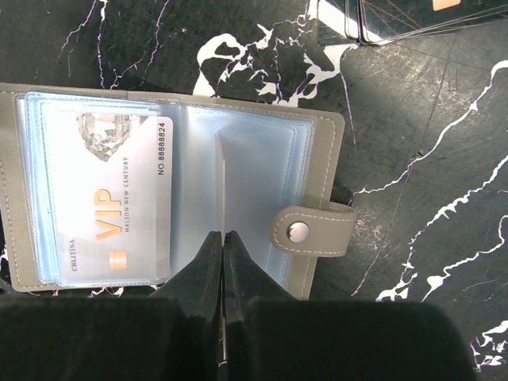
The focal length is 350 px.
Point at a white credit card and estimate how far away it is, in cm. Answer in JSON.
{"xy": [109, 148], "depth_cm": 15.5}
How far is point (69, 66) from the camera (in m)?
0.174
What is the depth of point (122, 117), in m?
0.152
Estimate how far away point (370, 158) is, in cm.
15.4
